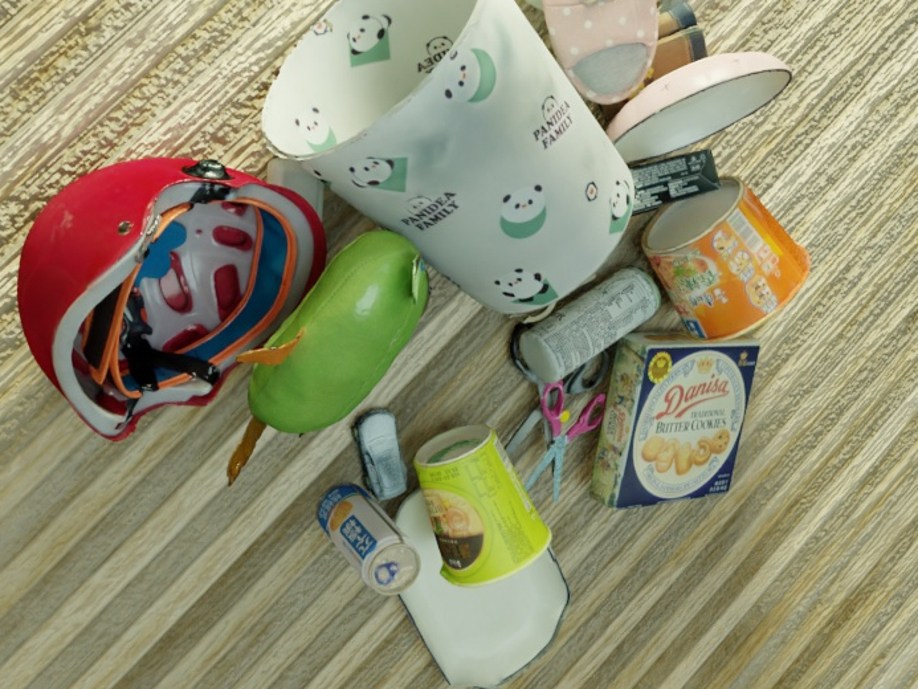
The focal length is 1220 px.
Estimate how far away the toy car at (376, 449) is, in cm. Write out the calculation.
Edges: (369, 409), (391, 500)
True span parallel to the image plane: about 8.9 cm
Span in pixels = sqrt((391 - 369)^2 + (500 - 409)^2) = 94 px
Depth = focal length * true span / span in pixels = 1220 * 8.9 / 94 = 115.5 cm
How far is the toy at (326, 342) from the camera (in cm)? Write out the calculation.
Edges: (425, 264), (226, 474)
True span parallel to the image plane: about 23.4 cm
Span in pixels = sqrt((425 - 226)^2 + (474 - 264)^2) = 289 px
Depth = focal length * true span / span in pixels = 1220 * 23.4 / 289 = 98.8 cm
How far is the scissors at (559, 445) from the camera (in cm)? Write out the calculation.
Edges: (548, 384), (528, 488)
True span parallel to the image plane: about 10.7 cm
Span in pixels = sqrt((548 - 528)^2 + (488 - 384)^2) = 106 px
Depth = focal length * true span / span in pixels = 1220 * 10.7 / 106 = 123.2 cm
